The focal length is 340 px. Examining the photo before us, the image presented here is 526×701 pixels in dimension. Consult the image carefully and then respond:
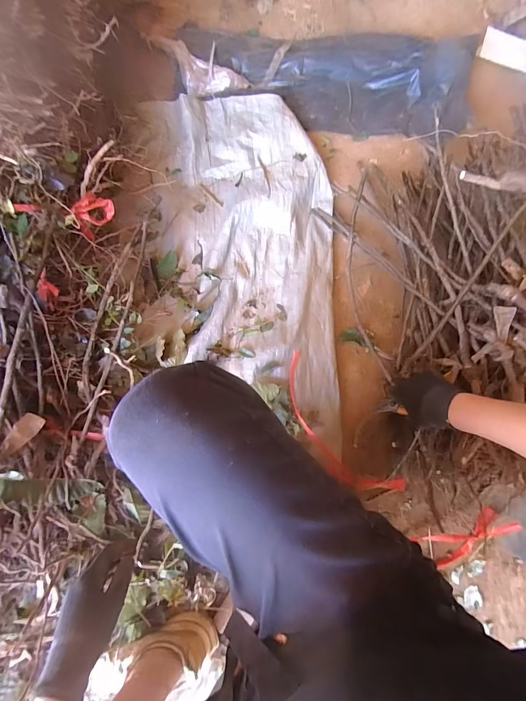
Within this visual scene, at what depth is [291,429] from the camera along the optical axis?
2.273ft

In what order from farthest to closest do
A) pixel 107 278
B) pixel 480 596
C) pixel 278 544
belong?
pixel 480 596 > pixel 107 278 > pixel 278 544

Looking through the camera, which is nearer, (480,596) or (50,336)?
(50,336)

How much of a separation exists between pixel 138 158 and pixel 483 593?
114.1cm

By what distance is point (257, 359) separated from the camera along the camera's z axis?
711mm

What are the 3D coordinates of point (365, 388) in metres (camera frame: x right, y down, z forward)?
(0.220, 0.082, 0.733)

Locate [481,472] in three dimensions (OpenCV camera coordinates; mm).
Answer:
(456, 255, 708)

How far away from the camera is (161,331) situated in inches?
27.67

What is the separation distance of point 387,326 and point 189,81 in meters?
0.709

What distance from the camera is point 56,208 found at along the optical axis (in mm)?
562

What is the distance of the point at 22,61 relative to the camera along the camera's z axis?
47.9 centimetres

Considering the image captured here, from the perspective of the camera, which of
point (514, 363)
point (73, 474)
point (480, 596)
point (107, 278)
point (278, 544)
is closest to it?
point (278, 544)

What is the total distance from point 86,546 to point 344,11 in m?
1.237

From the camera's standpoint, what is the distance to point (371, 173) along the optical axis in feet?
2.505

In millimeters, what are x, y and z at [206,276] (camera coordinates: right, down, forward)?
(-120, -158, 721)

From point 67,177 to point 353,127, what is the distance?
0.615 m

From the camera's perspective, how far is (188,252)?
0.743 metres

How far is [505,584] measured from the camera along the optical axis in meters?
0.703

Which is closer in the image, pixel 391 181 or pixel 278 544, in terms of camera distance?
pixel 278 544

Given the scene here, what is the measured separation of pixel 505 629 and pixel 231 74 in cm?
132.0

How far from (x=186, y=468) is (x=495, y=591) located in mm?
794

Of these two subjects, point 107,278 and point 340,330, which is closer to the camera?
point 107,278

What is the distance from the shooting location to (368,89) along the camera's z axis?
2.533 ft
